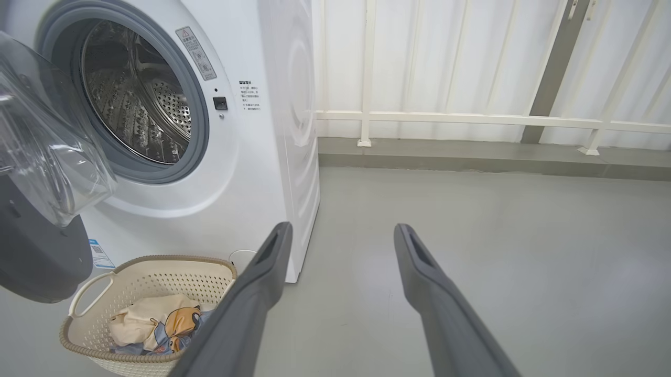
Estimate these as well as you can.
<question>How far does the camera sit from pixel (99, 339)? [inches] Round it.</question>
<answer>19 in.</answer>
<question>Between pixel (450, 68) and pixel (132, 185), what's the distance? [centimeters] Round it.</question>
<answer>119 cm.</answer>
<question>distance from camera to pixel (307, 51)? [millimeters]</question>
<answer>613 mm.</answer>
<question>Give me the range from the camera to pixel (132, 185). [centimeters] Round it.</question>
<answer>55 cm.</answer>
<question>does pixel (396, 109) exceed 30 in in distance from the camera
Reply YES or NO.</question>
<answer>YES.</answer>
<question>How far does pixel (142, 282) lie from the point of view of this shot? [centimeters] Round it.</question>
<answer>57 cm.</answer>
